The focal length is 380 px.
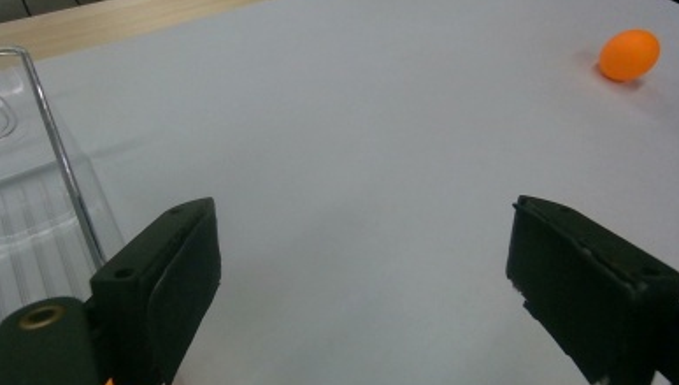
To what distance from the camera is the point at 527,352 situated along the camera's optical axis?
194 mm

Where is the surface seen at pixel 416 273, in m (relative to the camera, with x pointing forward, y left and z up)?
(0.211, -0.042, -0.044)

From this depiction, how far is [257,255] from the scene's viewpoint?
205 mm

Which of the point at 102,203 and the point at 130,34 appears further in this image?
the point at 130,34

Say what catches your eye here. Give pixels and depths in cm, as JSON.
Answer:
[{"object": "loose orange ball", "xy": [630, 57], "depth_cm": 31.5}]

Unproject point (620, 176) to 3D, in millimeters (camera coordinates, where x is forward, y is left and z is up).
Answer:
(272, -197, 11)

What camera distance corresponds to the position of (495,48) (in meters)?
0.346

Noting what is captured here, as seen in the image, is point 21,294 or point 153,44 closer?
point 21,294

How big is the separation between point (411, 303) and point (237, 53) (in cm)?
22.9

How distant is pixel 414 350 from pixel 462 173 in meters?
0.123

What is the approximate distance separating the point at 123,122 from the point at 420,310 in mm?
219

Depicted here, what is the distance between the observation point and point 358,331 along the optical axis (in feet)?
0.620

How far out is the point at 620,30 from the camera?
15.30 inches

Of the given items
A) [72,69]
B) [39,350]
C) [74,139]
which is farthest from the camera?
[72,69]

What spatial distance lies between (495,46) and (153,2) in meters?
0.330

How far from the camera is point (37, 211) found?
20.3 centimetres

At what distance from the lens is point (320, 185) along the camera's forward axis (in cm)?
23.7

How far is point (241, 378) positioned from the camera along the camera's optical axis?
170mm
